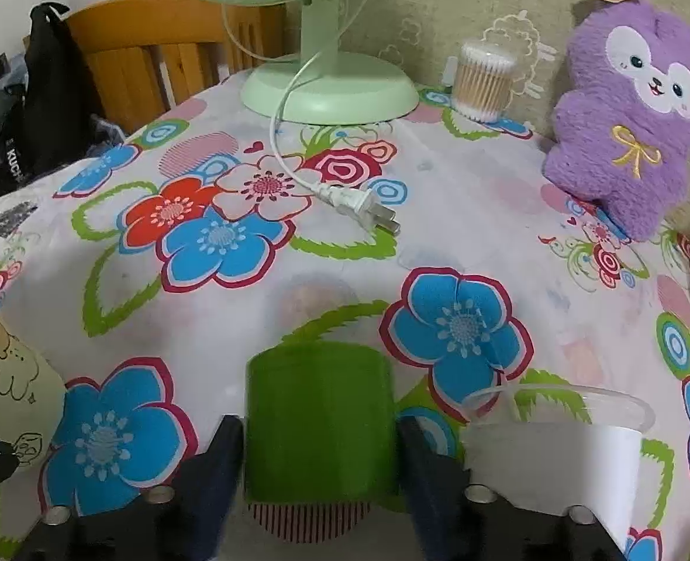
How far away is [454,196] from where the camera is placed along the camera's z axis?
0.762 ft

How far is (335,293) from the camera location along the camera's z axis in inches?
6.94

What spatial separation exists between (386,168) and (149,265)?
0.167m

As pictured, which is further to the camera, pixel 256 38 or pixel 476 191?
pixel 256 38

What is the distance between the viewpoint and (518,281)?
192mm

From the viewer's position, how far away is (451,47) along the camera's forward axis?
1.036 feet

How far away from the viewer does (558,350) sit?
165mm

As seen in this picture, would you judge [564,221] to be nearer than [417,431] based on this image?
No

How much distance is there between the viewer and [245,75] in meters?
0.353

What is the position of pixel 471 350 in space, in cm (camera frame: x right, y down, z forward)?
(6.0, 3.2, 16.2)

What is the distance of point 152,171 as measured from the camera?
0.783 feet

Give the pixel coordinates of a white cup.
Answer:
(555, 461)

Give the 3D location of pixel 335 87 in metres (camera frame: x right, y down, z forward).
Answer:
(-0.006, -0.172, 0.286)

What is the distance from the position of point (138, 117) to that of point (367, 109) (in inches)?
23.92

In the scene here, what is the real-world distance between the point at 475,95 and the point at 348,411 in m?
0.326

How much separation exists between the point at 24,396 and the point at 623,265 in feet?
1.195

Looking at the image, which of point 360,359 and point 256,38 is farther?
point 256,38

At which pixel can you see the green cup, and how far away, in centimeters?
(318, 420), 9.4 centimeters

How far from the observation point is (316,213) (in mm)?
211

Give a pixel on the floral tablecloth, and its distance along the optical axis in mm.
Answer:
[263, 298], 172 mm
